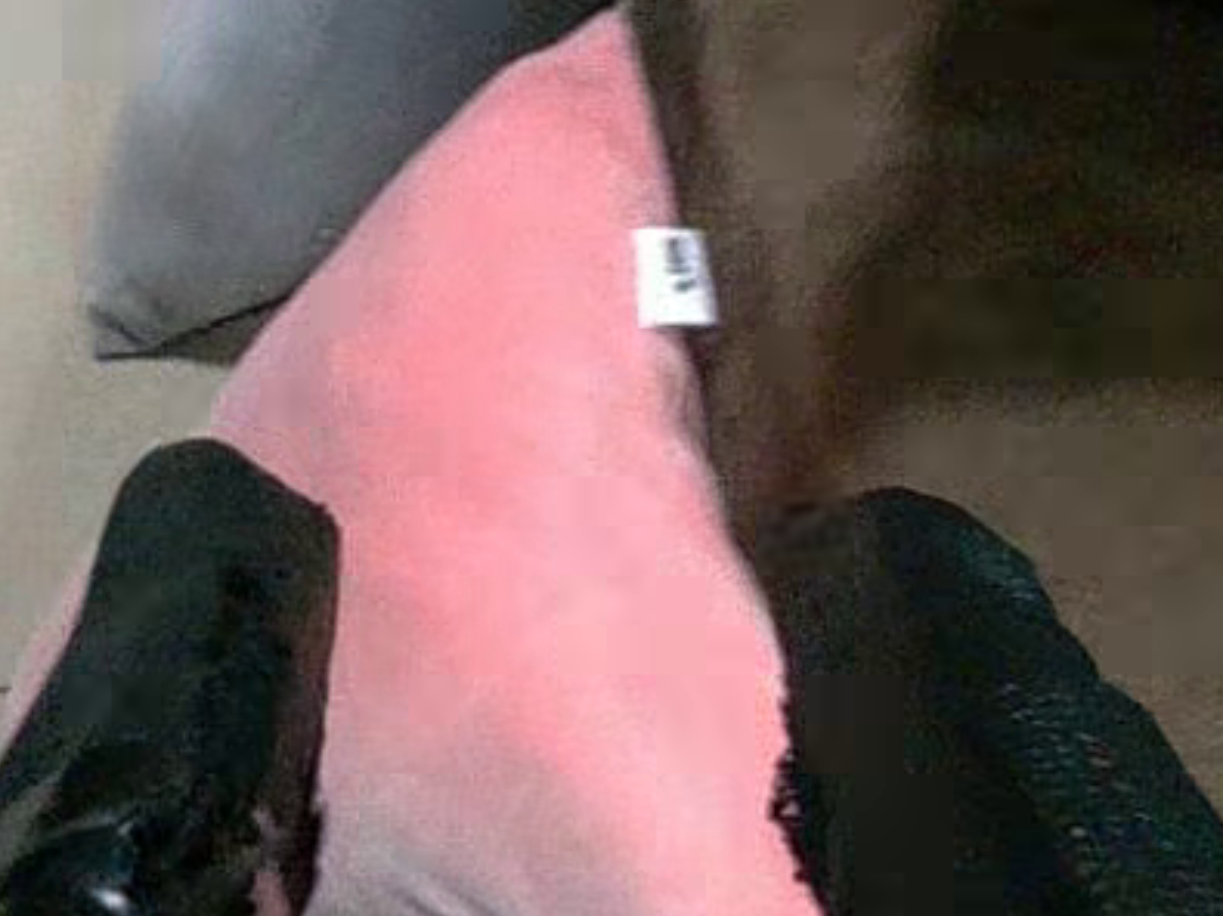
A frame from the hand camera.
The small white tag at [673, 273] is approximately 1.8 centimetres in width.
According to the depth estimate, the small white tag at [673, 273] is 29.8 centimetres from the camera.
